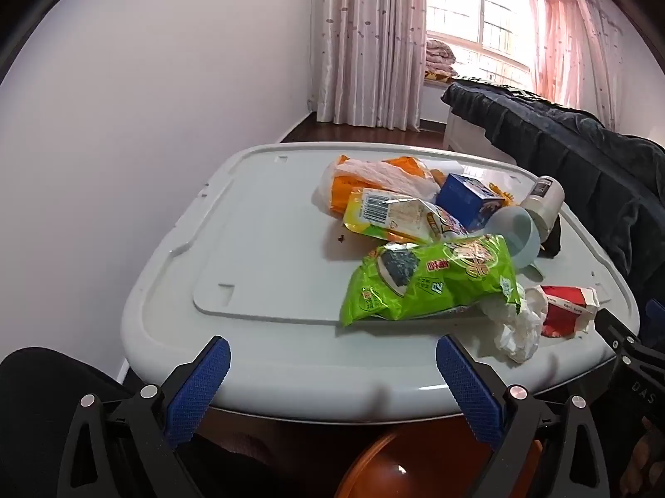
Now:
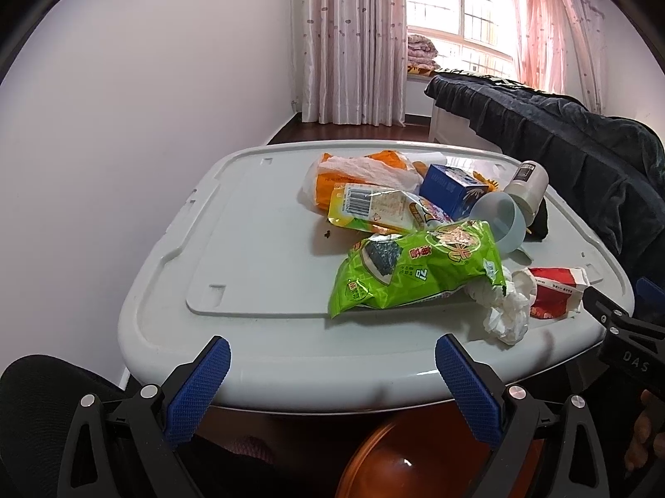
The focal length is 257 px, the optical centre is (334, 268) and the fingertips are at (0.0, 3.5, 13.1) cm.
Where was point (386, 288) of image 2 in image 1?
[400, 300]
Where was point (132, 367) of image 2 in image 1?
[135, 364]
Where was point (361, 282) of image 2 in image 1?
[376, 292]
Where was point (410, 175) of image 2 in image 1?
[427, 183]
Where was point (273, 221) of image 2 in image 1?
[286, 222]
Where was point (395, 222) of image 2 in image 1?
[412, 231]
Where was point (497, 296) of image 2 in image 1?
[509, 314]
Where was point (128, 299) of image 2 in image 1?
[133, 293]
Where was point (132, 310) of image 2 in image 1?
[137, 304]
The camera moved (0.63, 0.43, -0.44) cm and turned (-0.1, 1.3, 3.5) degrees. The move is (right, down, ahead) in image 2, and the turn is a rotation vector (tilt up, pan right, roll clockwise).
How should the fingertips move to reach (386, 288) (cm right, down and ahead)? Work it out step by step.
Match in image 1: (400, 300)
Lens distortion: too large to triangulate
Depth by eye ≈ 17.3 cm
Right of the camera = (x − centre x) × depth ÷ focal length = (386 − 334) × 17.3 ÷ 257 = 3.5 cm
Down from the camera = (y − centre y) × depth ÷ focal length = (288 − 268) × 17.3 ÷ 257 = 1.3 cm
From the fingertips = (right, down, depth) − fingertips = (3.5, 1.3, 17.3) − (0.0, 3.5, 13.1) = (3.5, -2.2, 4.2) cm
Is that point where the fingertips would close? no
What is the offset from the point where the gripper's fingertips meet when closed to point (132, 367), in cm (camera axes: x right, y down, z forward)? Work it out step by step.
Match in image 1: (135, 364)
Lens distortion: large, but it mostly cancels out here
Without the rotation = (135, 364) rotated by (0.1, -1.3, -3.5) degrees = (132, 378)
Disparity in y = 378 − 367 = 11 px
Pixels from centre = 378 − 268 = 110 px
Depth = (focal length × move down − pixels from centre × move ahead) ÷ disparity = (257 × 0.43 − 110 × (-0.44)) ÷ 11 = (110.51 − (-48.4)) ÷ 11 = 158.91 ÷ 11 = 14.4 cm
Right of the camera ≈ -15.9 cm
Down from the camera ≈ 7.7 cm
From the fingertips = (right, down, depth) − fingertips = (-15.9, 7.7, 14.4) − (0.0, 3.5, 13.1) = (-15.9, 4.2, 1.3) cm
Is that point where the fingertips would close? no
